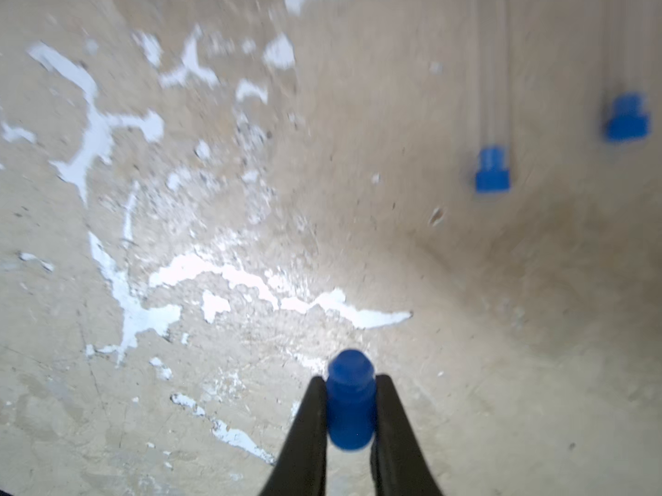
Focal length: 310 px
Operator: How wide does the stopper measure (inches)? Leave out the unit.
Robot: 0.5
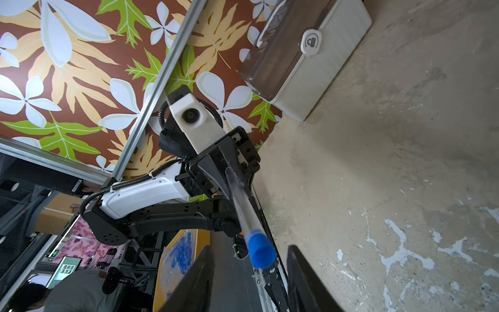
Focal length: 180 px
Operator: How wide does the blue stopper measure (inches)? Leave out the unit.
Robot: 0.5
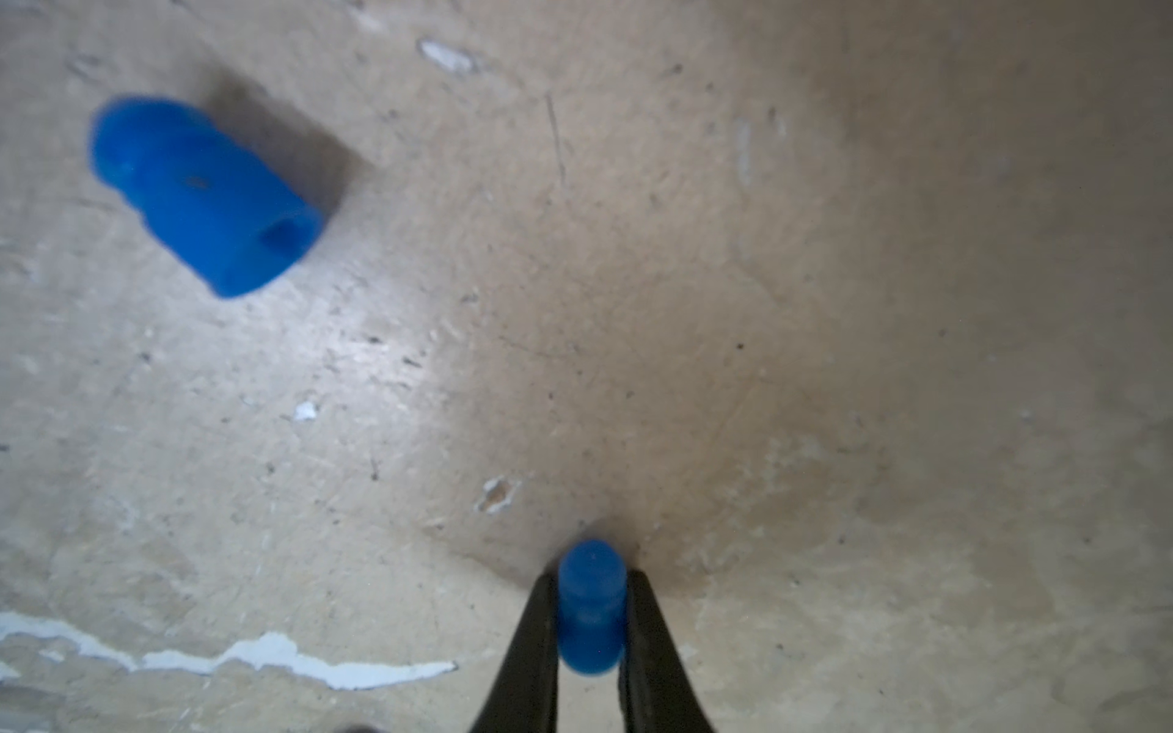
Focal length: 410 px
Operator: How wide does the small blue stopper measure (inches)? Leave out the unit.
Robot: 0.5
